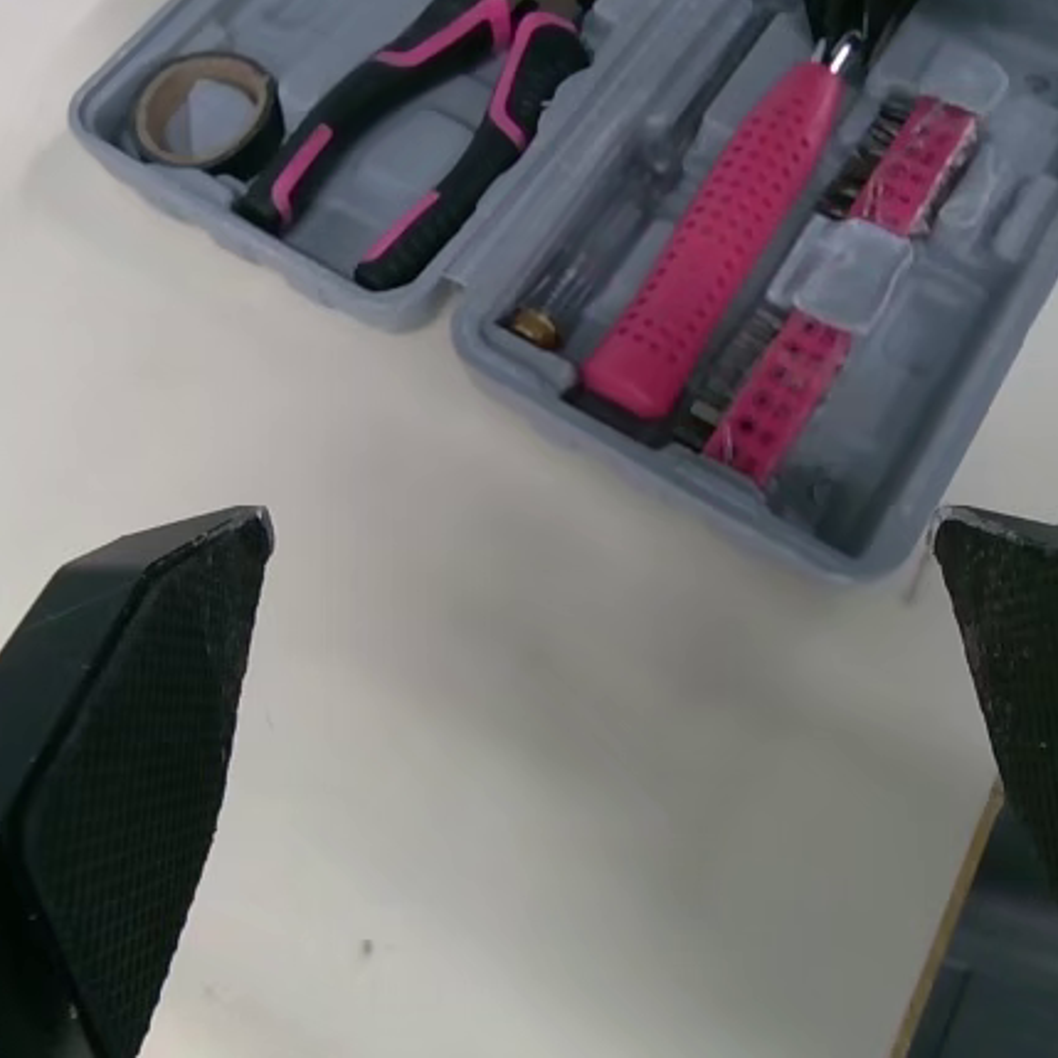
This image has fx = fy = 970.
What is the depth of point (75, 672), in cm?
6.4
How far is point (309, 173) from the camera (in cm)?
26.2
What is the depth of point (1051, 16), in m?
0.28
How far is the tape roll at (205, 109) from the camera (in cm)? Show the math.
Physical size ≈ 4.3 cm
Opposite edges: (138, 97), (284, 125)
Size in pixels = √((284 − 138)² + (125 − 97)²) = 149 px
Depth = focal length × physical size ÷ size in pixels = 970 × 4.3 ÷ 149 = 28.0 cm
